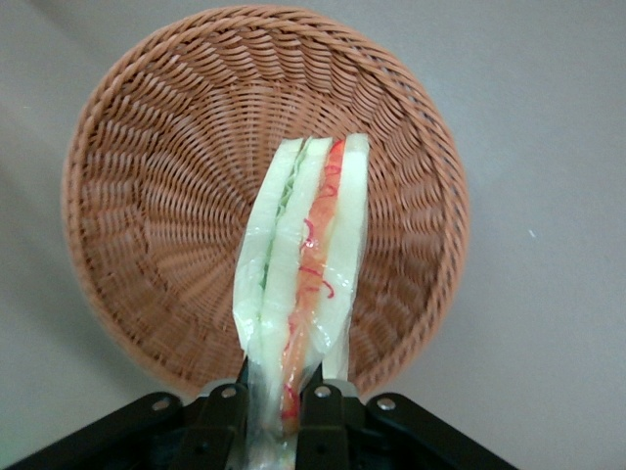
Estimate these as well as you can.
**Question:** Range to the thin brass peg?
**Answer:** Not in this picture.

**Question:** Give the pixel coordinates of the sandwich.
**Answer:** (302, 284)

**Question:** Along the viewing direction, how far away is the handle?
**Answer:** Not in view.

